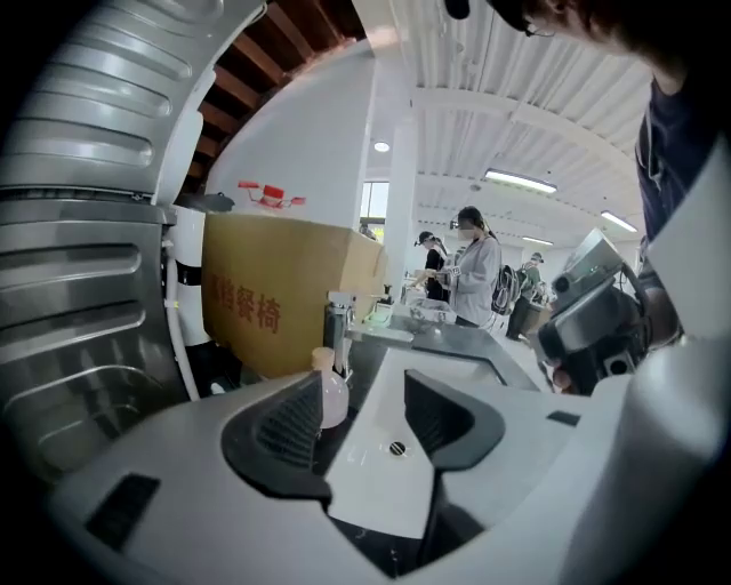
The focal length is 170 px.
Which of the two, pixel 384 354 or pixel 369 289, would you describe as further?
pixel 369 289

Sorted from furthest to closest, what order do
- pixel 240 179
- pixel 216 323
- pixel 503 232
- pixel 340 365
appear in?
1. pixel 503 232
2. pixel 240 179
3. pixel 216 323
4. pixel 340 365

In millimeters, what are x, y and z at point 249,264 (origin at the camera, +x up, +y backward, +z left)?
(63, -382, 289)

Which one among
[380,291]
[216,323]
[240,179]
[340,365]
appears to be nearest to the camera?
[340,365]

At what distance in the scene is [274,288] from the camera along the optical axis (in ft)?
1.221

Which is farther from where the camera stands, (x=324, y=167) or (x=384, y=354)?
(x=324, y=167)

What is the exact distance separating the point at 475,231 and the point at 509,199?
3.258 meters

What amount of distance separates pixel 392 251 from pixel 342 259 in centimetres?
143.8

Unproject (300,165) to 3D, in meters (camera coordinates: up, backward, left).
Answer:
(0.804, -0.930, 0.413)

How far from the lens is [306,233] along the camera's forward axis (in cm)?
33.8

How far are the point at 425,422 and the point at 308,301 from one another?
0.325m

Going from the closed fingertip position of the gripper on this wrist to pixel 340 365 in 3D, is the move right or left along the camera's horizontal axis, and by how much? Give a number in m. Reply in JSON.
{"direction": "left", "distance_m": 0.052}

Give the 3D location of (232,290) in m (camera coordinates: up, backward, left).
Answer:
(-0.003, -0.414, 0.373)

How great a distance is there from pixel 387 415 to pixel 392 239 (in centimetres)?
157.7

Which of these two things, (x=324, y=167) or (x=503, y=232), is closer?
(x=324, y=167)

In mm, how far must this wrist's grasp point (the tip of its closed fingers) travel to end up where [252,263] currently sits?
408

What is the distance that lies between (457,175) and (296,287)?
368.0cm

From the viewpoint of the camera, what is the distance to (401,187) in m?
1.604

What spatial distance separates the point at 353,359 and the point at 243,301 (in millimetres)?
325

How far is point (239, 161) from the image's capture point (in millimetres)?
1101

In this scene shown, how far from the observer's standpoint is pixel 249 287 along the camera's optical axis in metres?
0.391

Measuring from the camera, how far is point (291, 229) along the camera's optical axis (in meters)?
0.342

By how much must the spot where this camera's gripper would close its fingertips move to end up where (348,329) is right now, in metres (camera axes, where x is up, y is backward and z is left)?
(-0.014, -0.174, 0.035)

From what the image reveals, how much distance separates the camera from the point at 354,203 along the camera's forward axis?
876 mm

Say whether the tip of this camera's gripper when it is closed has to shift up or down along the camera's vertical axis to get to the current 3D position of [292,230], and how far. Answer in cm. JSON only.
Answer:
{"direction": "up", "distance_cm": 18.1}

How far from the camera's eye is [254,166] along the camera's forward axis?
3.453 ft

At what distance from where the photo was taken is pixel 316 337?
1.198 feet
